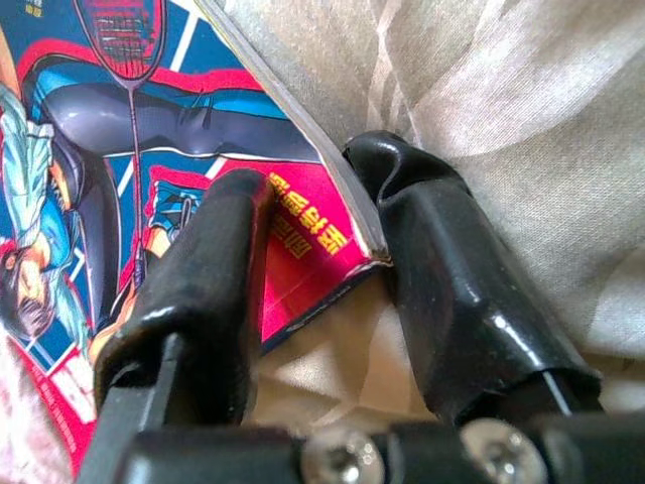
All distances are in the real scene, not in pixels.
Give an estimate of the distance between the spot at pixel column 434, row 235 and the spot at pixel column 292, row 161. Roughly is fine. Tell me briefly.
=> 40 millimeters or so.
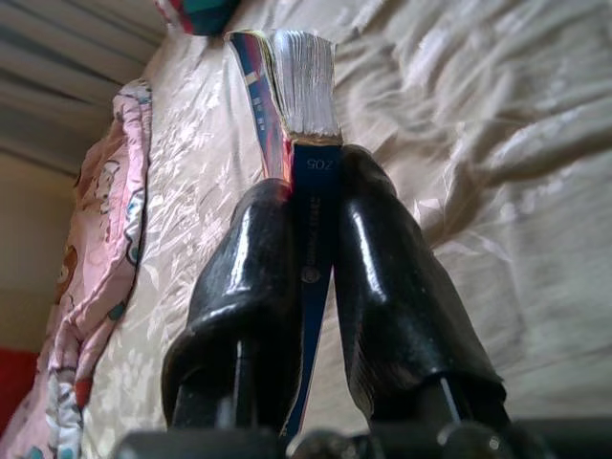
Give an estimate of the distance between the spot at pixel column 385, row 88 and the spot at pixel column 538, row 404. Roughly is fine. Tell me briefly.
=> 338 millimeters or so.
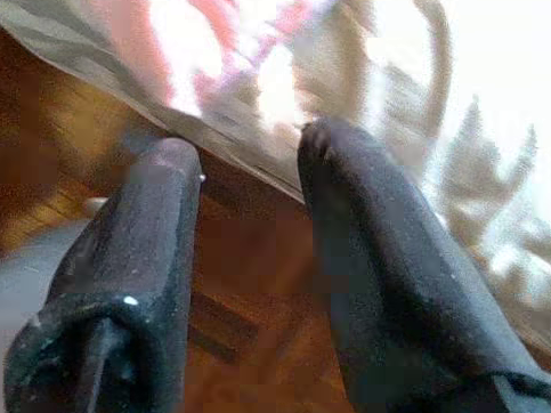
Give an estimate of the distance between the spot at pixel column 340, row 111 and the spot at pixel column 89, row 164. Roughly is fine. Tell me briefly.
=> 494 millimeters or so.
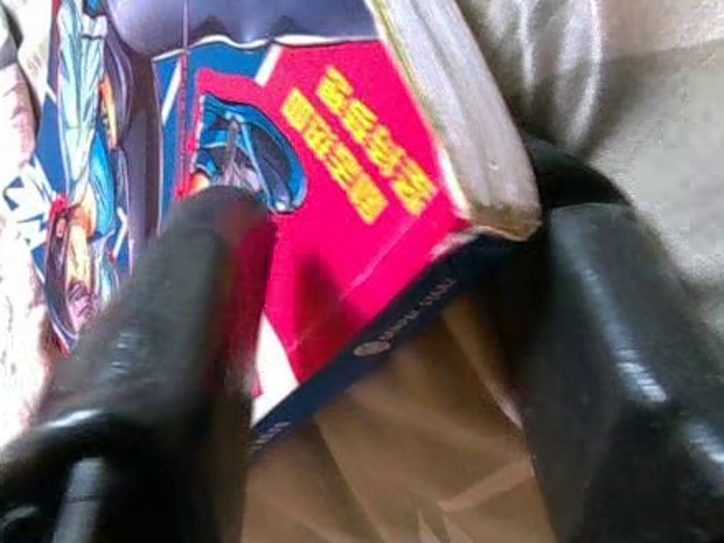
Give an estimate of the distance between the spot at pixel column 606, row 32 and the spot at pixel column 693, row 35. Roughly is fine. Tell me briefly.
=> 10 millimeters or so.
